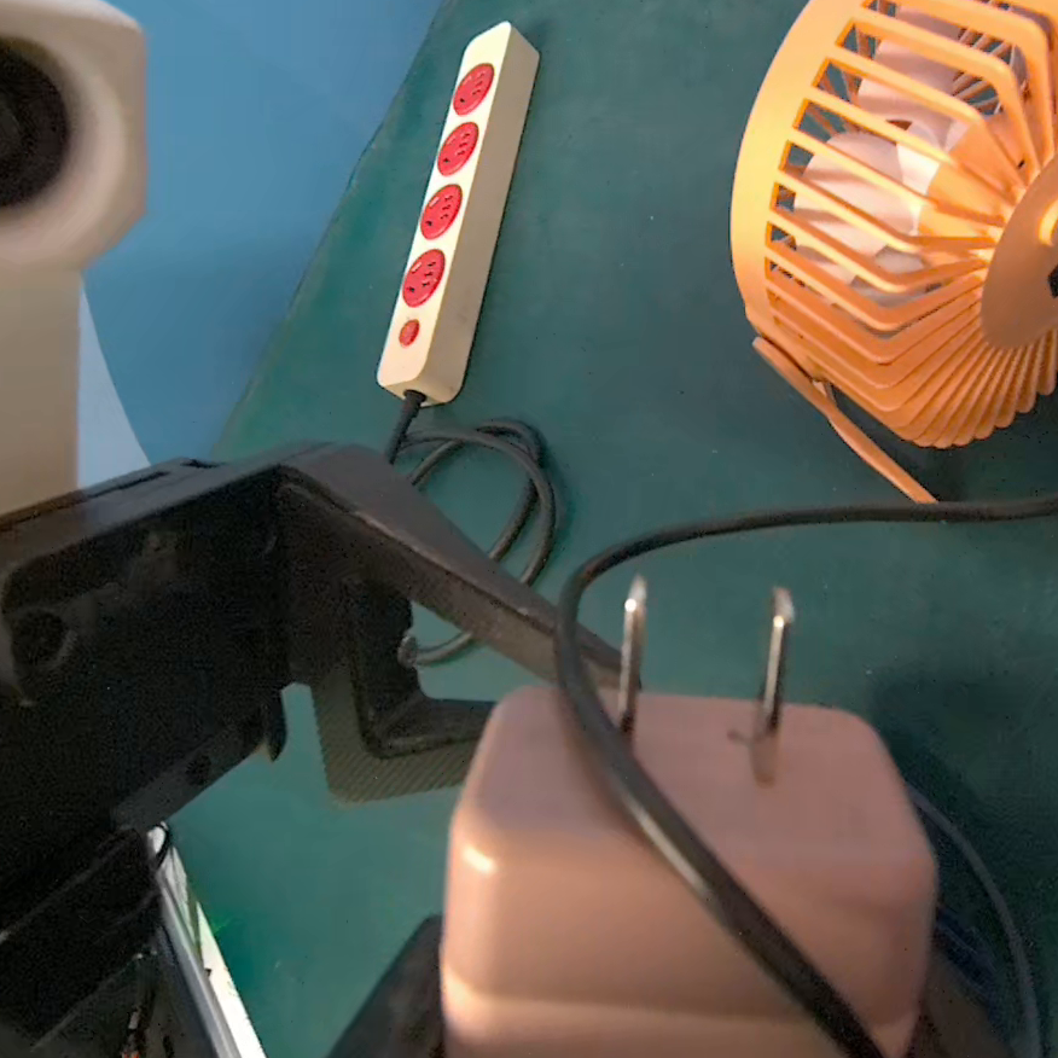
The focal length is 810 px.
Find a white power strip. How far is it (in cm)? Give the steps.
Pixel: (449, 260)
Edges: (416, 391), (509, 24)
Apparent span = √((509 − 416)² + (391 − 24)²) = 379 px
Physical span ≈ 25.3 cm
Distance from the camera = focal length × physical span / apparent span = 810 × 25.3 / 379 = 54.1 cm
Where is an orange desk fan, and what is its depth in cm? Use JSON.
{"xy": [989, 93], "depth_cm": 19.9}
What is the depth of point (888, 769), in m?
0.081
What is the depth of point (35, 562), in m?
0.123
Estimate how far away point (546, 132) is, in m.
0.527
